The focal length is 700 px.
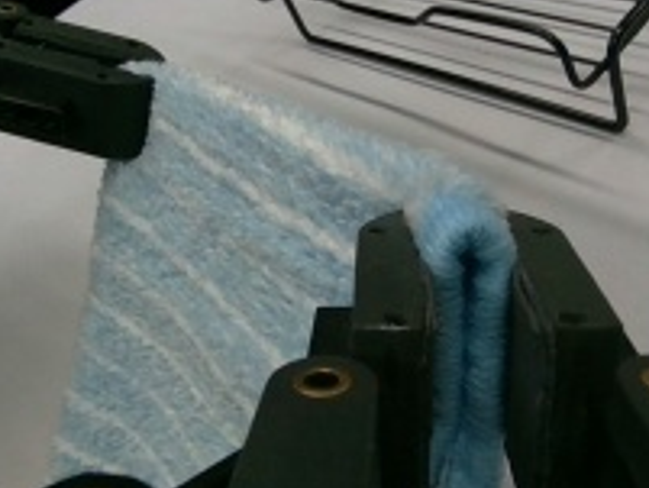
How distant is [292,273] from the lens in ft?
0.493

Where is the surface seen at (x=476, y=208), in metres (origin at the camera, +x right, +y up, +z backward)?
(0.020, 0.005, -0.090)

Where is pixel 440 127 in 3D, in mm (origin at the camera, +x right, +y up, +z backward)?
(50, 50, -296)

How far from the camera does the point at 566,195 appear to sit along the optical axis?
24.4 cm

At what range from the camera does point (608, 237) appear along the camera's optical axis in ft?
0.741

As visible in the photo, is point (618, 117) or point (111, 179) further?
point (618, 117)

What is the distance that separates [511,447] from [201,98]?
0.115 m

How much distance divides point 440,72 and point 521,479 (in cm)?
25.7

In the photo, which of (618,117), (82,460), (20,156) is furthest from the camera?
(20,156)

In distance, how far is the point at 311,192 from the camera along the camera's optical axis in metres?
0.140

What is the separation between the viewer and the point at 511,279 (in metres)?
0.089

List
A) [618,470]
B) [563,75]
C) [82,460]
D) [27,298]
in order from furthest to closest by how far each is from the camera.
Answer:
[27,298] → [563,75] → [82,460] → [618,470]

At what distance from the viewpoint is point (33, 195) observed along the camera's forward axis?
0.395 m

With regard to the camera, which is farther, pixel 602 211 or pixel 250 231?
pixel 602 211

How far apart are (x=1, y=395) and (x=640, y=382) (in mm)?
288

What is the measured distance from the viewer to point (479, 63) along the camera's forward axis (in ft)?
1.030

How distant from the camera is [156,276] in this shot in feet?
0.612

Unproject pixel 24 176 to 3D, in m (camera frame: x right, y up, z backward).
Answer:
(-0.169, 0.039, -0.414)

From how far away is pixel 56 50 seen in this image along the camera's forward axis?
7.34 inches

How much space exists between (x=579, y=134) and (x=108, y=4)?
407 millimetres

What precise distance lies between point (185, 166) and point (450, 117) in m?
0.155

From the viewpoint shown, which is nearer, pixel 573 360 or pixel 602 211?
pixel 573 360

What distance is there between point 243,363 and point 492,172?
140 mm
